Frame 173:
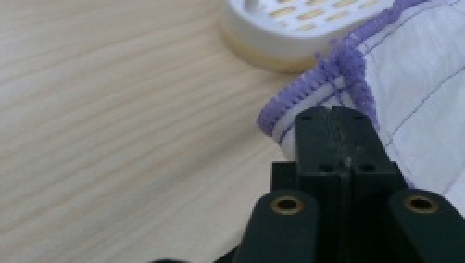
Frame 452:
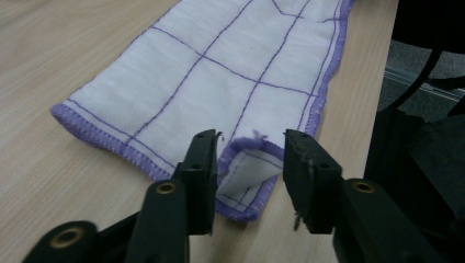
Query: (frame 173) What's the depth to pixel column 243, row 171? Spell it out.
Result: seventeen centimetres
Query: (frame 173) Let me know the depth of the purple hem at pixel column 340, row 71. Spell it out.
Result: fourteen centimetres
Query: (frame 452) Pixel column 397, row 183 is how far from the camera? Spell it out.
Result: twenty-five centimetres
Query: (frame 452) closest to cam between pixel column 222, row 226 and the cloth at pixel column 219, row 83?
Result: pixel column 222, row 226
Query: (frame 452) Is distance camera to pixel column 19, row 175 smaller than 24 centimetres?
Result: yes
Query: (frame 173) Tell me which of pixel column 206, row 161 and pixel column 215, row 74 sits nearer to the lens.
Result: pixel column 206, row 161
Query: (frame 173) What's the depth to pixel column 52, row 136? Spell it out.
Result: seventeen centimetres
